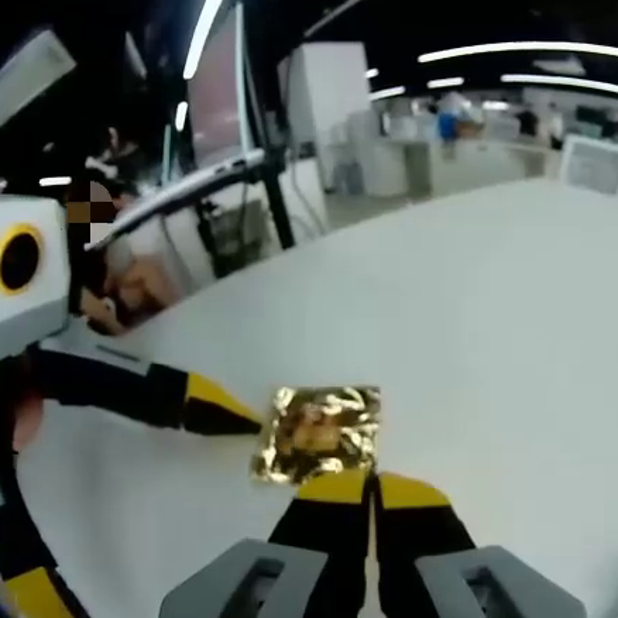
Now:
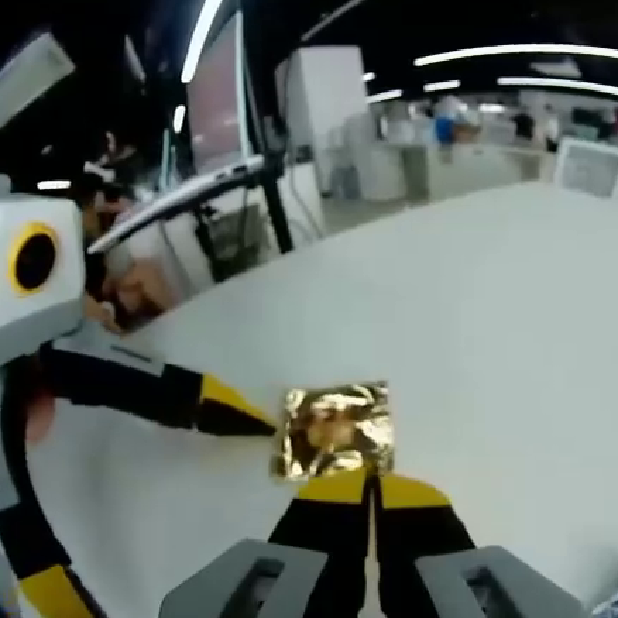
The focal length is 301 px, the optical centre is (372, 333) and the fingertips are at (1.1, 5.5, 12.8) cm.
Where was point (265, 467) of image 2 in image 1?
[247, 466]
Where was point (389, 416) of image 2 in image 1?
[378, 424]
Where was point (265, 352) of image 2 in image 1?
[262, 350]
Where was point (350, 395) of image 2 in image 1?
[342, 398]
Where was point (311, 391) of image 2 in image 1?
[302, 390]
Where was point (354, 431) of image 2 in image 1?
[340, 437]
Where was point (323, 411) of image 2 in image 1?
[313, 413]
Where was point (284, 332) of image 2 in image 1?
[282, 330]
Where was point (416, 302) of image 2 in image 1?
[420, 301]
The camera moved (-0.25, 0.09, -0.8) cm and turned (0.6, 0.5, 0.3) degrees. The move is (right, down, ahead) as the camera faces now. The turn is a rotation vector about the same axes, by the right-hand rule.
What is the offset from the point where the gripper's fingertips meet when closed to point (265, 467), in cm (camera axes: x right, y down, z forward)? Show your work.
Same point in image 1: (247, 466)
Lens distortion: too large to triangulate
Depth by eye: about 14.1 cm
Right of the camera: about -5.7 cm
Down from the camera: about 7.2 cm
From the fingertips = (right, down, depth) - fingertips = (-5.7, 7.2, 14.1) - (1.1, 5.5, 12.8) = (-6.8, 1.7, 1.3) cm
Would closing now pinch that exact spot? no
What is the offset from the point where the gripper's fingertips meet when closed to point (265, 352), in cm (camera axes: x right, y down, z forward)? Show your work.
Same point in image 1: (262, 350)
Lens distortion: small
Corrected for the turn = (262, 350) rotated by (-0.6, -0.5, -0.3) degrees = (259, 354)
Shift in x = 259 - 265 = -6 px, too small to triangulate
Depth by eye: about 22.1 cm
Right of the camera: about -8.2 cm
Down from the camera: about 1.5 cm
From the fingertips = (right, down, depth) - fingertips = (-8.2, 1.5, 22.1) - (1.1, 5.5, 12.8) = (-9.3, -4.0, 9.3) cm
Would closing now pinch that exact spot? no
